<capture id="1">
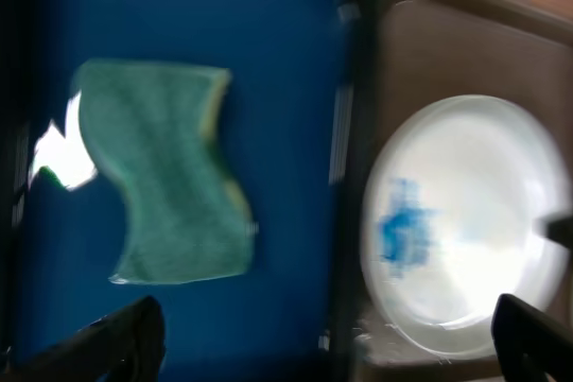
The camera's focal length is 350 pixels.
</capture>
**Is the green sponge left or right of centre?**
left

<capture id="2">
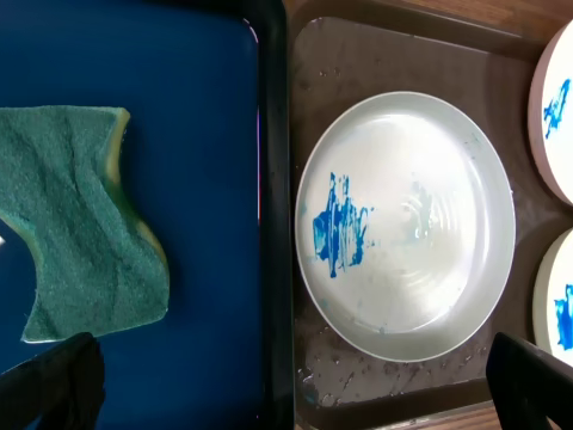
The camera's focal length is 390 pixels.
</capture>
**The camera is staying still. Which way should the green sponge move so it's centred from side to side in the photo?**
right

